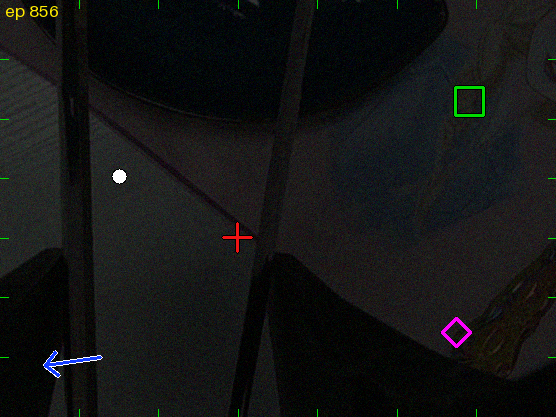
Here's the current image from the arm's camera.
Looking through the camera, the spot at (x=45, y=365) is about 5 in away.
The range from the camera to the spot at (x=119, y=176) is 9 in.
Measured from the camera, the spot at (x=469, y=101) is 10 in away.
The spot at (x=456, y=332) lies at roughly 10 in from the camera.
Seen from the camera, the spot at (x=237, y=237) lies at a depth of 9 in.
